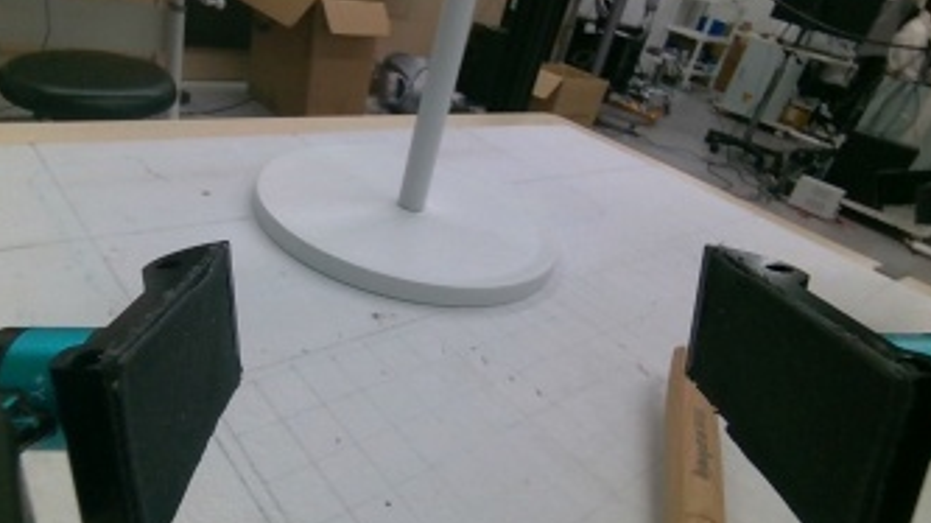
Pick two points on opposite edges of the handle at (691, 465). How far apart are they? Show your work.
Real size ≈ 2.2 cm
Endpoints: (664, 465), (722, 465)
Apparent size = 722 - 664 = 58 px
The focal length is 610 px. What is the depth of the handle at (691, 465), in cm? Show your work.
Distance from the camera = focal length · real size / apparent size = 610 · 2.2 / 58 = 23.1 cm
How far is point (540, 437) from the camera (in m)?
0.264
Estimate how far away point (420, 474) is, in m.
0.233
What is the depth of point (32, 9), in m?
1.773
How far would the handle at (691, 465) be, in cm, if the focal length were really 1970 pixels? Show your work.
Distance from the camera = focal length · real size / apparent size = 1970 · 2.2 / 58 = 74.7 cm
